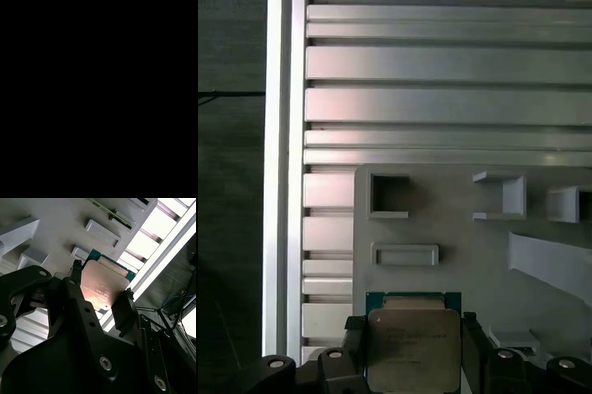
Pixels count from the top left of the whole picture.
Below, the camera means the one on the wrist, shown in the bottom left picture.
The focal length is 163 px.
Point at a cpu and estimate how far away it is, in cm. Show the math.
Pixel: (101, 290)
Endpoints: (81, 271), (120, 294)
Size in pixels = √((120 - 81)² + (294 - 271)²) = 45 px
Real size ≈ 4.2 cm
Depth = focal length · real size / size in pixels = 163 · 4.2 / 45 = 15.2 cm
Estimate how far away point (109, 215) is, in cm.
24.2
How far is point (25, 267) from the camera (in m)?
0.10
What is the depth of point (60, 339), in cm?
7.2
